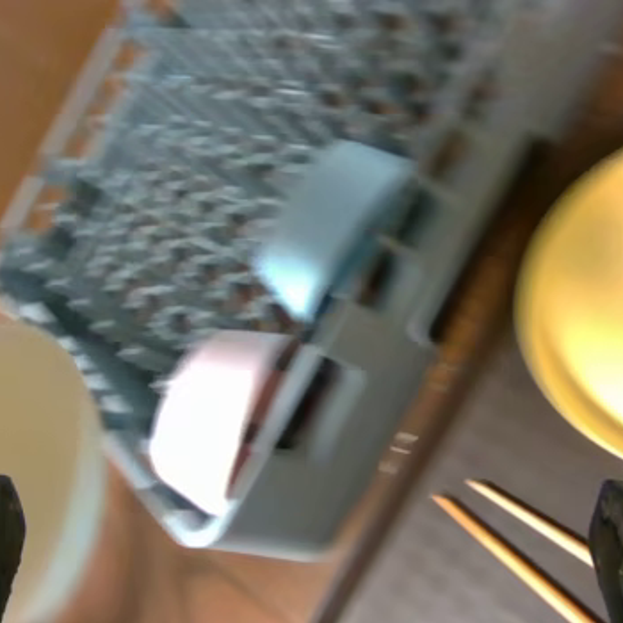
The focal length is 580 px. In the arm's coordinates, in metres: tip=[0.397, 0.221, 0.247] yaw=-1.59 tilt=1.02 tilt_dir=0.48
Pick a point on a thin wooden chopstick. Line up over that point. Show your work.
Thin wooden chopstick: at (550, 595)
Where the gripper would land: (621, 560)
Error right in the picture ≈ -0.035 m
Error up in the picture ≈ -0.016 m
Picture right, in the arm's axes = (cos(yaw), sin(yaw)) = (cos(-1.59), sin(-1.59)) = (-0.019, -1.000)
Picture up, in the arm's axes = (-sin(yaw), cos(yaw)) = (1.000, -0.019)
Move = error right × picture right + error up × picture up = -0.035 × (-0.019, -1.000) + (-0.016) × (1.000, -0.019) = (-0.015, 0.035) m
Goal = tip + move = (0.397, 0.221) + (-0.015, 0.035) = (0.382, 0.256) m
Distance to move = √((-0.015)² + 0.035²) = 0.038 m
Lined up before moving (within 0.02 m)? 0.038 ≥ 0.02, so no
